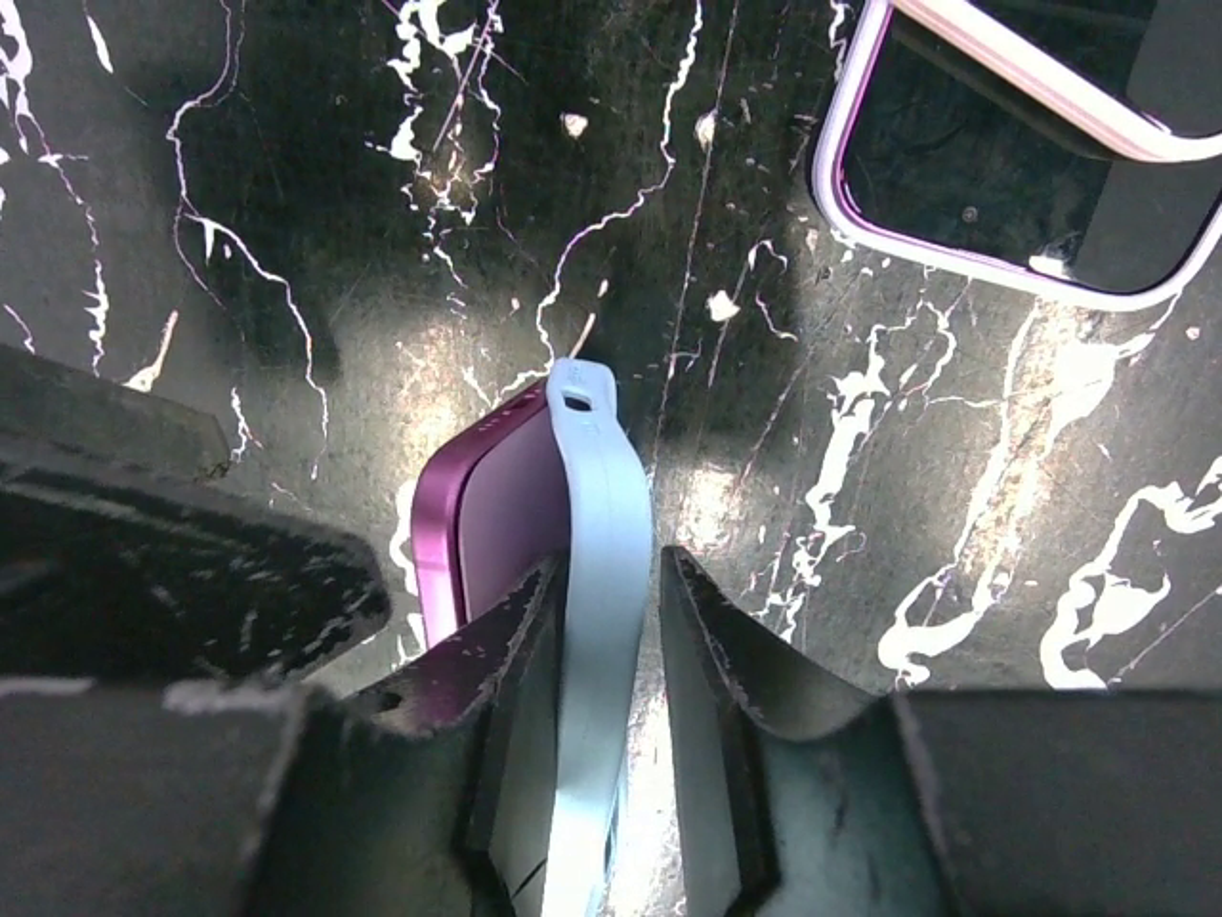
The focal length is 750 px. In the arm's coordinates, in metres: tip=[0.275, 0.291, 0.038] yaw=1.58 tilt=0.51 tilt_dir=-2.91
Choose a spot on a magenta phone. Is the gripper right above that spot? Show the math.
Magenta phone: at (489, 507)
Where the gripper would land: (609, 564)
Error right in the image ≈ -0.016 m
Error up in the image ≈ 0.023 m
Image right, in the arm's axes = (cos(yaw), sin(yaw)) = (cos(1.58), sin(1.58)) = (-0.009, 1.000)
Image up, in the arm's axes = (-sin(yaw), cos(yaw)) = (-1.000, -0.009)
Move = error right * image right + error up * image up = -0.016 * (-0.009, 1.000) + 0.023 * (-1.000, -0.009) = (-0.023, -0.016) m
Target = tip + move = (0.275, 0.291) + (-0.023, -0.016) = (0.252, 0.275) m
Length of the move = sqrt((-0.023)^2 + (-0.016)^2) = 0.028 m
Lined up (within 0.02 m)? 0.028 >= 0.02, so no
